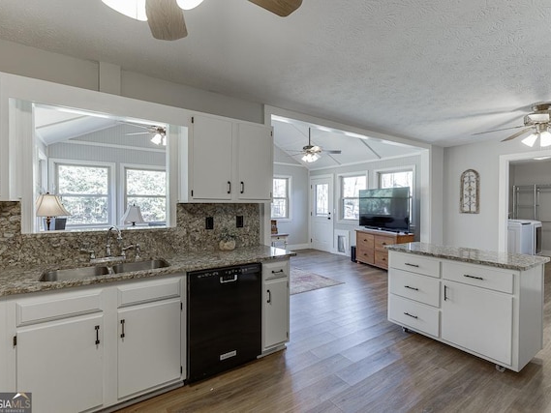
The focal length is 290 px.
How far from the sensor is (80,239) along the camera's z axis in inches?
92.7

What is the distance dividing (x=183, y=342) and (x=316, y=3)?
2.44 metres

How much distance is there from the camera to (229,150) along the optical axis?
9.04 ft

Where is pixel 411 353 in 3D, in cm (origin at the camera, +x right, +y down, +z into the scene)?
(125, 136, 265)

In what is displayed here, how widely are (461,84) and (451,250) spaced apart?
1629mm

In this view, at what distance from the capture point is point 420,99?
3.18 m

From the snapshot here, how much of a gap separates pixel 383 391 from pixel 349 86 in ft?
8.72

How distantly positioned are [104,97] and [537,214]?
9.65 metres

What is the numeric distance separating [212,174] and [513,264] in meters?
2.60

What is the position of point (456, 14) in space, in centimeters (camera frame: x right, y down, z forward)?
(110, -117, 173)

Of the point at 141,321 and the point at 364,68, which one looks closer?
the point at 141,321

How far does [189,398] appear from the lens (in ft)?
6.86

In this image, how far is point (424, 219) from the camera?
5.53m

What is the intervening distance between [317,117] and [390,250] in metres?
1.92

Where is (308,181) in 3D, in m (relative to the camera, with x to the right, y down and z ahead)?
(0.98, -0.75, 8.60)

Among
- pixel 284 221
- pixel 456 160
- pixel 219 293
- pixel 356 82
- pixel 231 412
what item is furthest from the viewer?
pixel 284 221

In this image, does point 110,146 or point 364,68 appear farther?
point 110,146

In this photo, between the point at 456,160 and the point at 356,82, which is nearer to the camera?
the point at 356,82

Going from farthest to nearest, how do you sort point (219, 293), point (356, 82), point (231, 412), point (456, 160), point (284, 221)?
point (284, 221), point (456, 160), point (356, 82), point (219, 293), point (231, 412)

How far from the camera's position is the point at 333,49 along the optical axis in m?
2.17

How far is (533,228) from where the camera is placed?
6.40 m

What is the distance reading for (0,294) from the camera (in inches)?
63.0

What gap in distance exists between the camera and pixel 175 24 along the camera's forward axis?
4.45 feet
